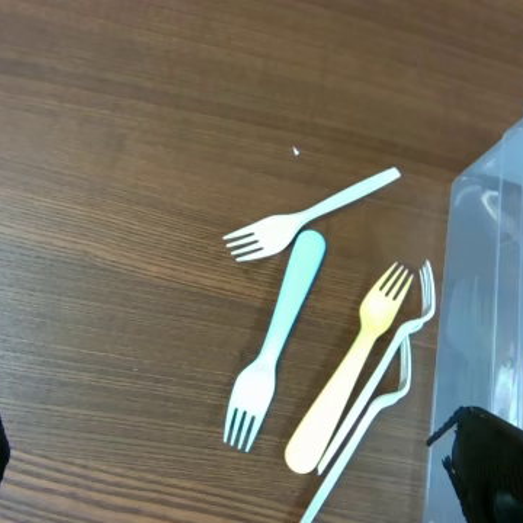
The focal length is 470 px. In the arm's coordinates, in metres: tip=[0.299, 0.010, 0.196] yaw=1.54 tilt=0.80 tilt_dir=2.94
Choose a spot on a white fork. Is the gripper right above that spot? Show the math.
White fork: pixel (257, 240)
Where the gripper would land: (170, 425)
Offset right in the picture ≈ 0.055 m
Offset up in the picture ≈ 0.125 m
Picture right, in the arm's axes = (cos(yaw), sin(yaw)) = (cos(1.54), sin(1.54)) = (0.031, 1.000)
Picture up, in the arm's axes = (-sin(yaw), cos(yaw)) = (-1.000, 0.031)
Move = offset right * picture right + offset up * picture up = 0.055 * (0.031, 1.000) + 0.125 * (-1.000, 0.031) = (-0.123, 0.059) m
New position = tip + move = (0.299, 0.010) + (-0.123, 0.059) = (0.176, 0.069) m
Distance to move = sqrt((-0.123)^2 + 0.059^2) = 0.136 m
Lined up (within 0.02 m)? 0.136 >= 0.02, so no
